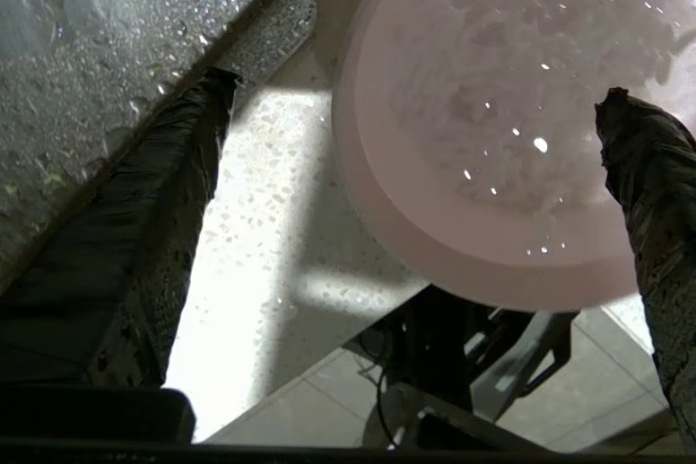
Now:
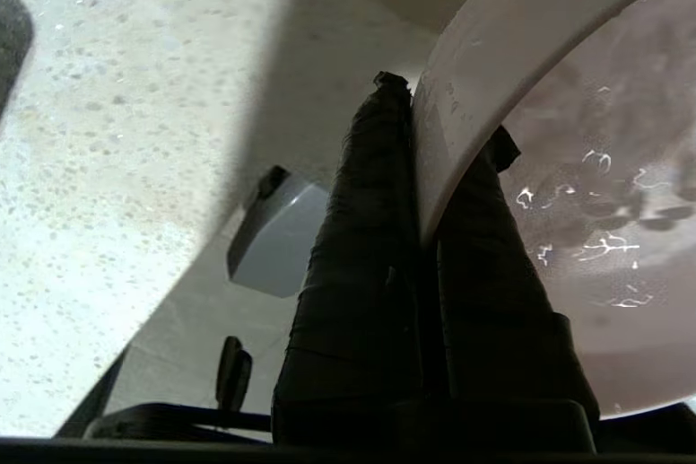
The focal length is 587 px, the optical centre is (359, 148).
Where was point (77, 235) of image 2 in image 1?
[266, 266]
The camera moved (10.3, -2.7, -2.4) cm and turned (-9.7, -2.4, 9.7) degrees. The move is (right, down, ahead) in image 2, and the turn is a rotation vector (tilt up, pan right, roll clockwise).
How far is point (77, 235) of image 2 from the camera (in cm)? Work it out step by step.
Same point in image 1: (266, 266)
Lens distortion: small
With the camera's turn undone = (266, 266) rotated by (9.7, 2.4, -9.7) degrees = (305, 177)
Parallax in x = 305 − 77 = 228 px
Pixels from centre = 305 − 359 = -54 px
Depth = (focal length × move right − pixels from centre × move ahead) ÷ parallax = (587 × 10.3 − (-54) × (-2.4)) ÷ 228 = (6046.1 − 129.6) ÷ 228 = 5916.5 ÷ 228 = 25.9 cm
